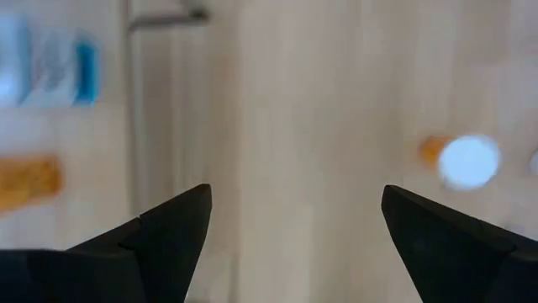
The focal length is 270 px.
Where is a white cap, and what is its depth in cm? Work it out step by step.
Position in the image: (469, 158)
Endpoints: (469, 135), (469, 189)
Apparent size = 189 - 135 = 54 px
True size: about 4.6 cm
Distance = focal length * true size / apparent size = 270 * 4.6 / 54 = 23.0 cm
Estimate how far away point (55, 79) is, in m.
0.175
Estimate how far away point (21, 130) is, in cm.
23.0
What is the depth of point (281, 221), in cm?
34.4
